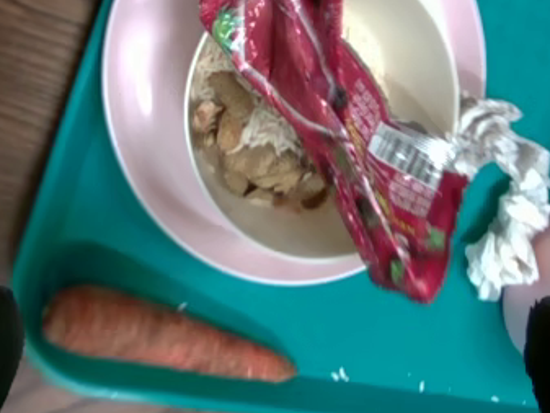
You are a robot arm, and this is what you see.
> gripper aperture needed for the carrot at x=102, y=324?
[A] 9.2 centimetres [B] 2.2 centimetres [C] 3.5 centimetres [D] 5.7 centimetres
B
